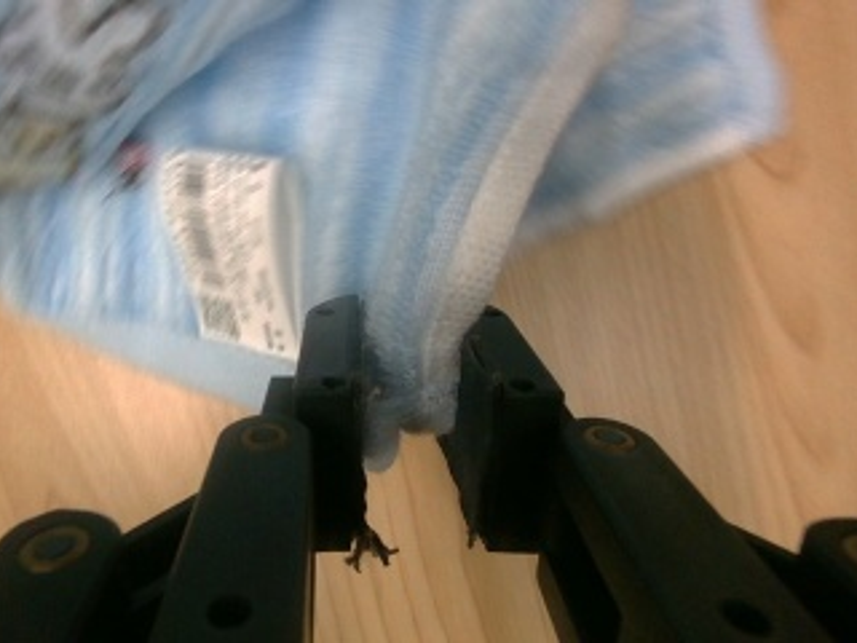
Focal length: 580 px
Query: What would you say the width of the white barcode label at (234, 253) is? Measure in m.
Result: About 0.031 m.
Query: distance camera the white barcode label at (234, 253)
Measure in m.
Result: About 0.141 m.
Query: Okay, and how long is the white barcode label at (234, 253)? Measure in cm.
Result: About 4.9 cm.
